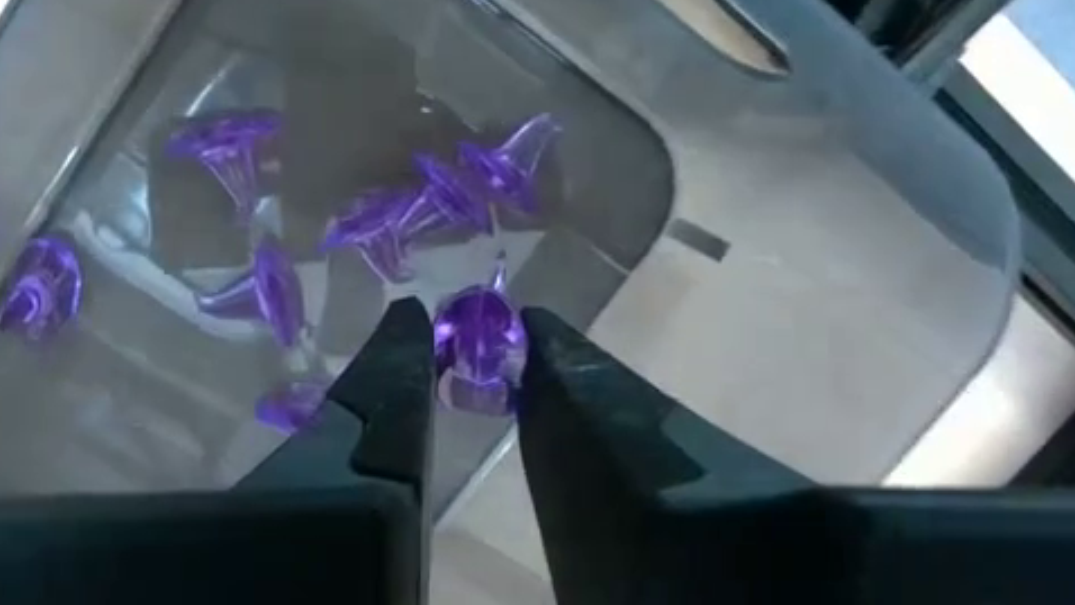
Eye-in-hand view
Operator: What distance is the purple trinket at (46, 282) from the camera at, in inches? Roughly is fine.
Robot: 6 in.
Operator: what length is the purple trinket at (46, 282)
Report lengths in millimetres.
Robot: 24 mm.
